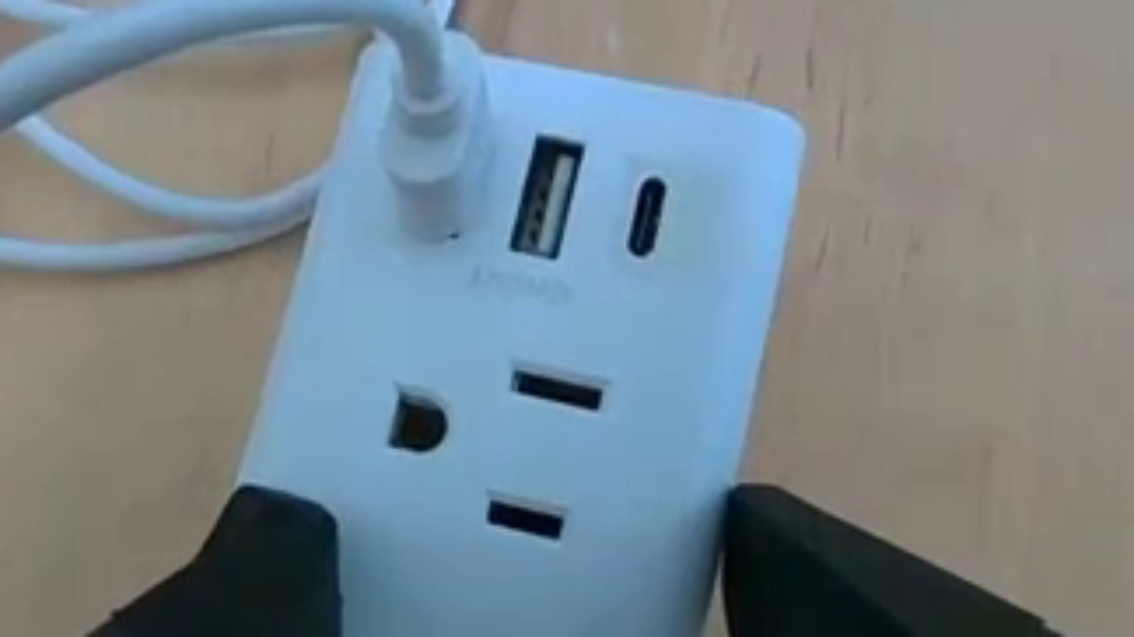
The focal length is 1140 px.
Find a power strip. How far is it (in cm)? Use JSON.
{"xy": [512, 383], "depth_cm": 10.0}
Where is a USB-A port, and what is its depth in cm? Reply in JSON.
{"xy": [558, 155], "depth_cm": 10.2}
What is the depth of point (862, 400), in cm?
14.4
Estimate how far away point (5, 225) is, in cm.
16.3
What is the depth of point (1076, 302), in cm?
14.4
